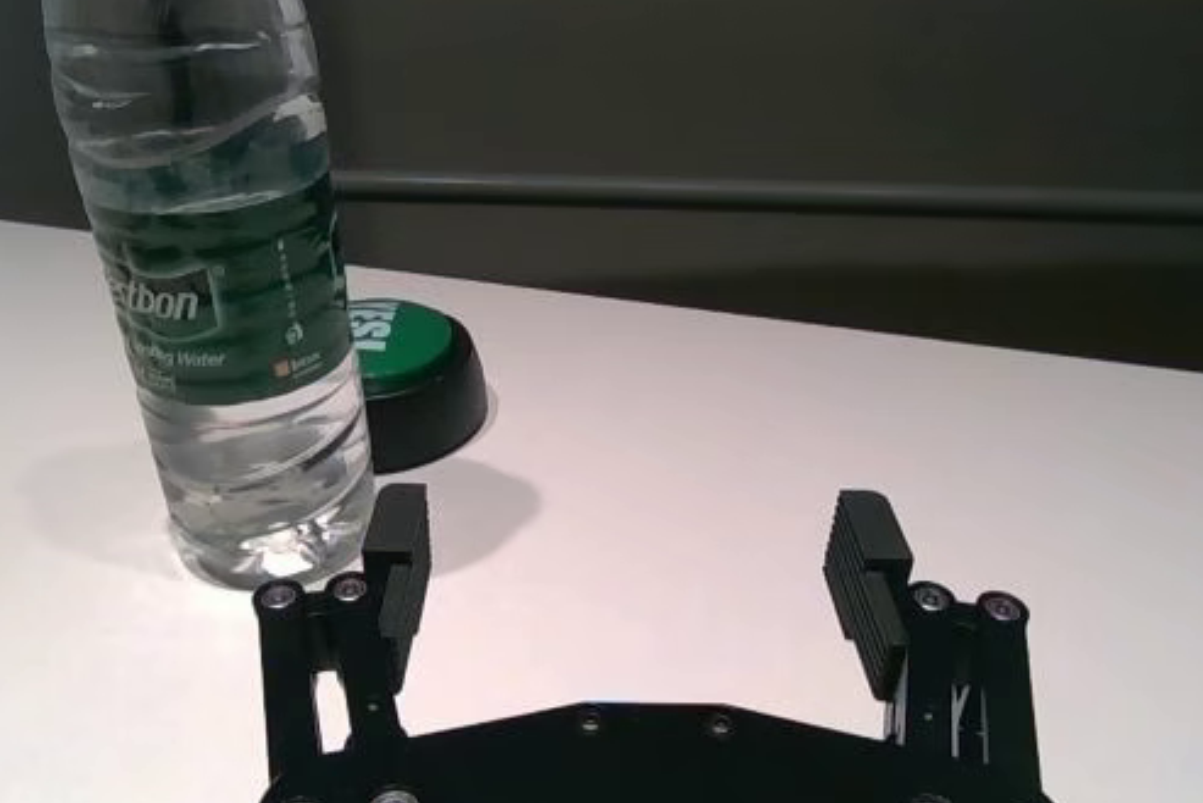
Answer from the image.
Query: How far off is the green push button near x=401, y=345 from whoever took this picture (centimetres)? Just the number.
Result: 35.0
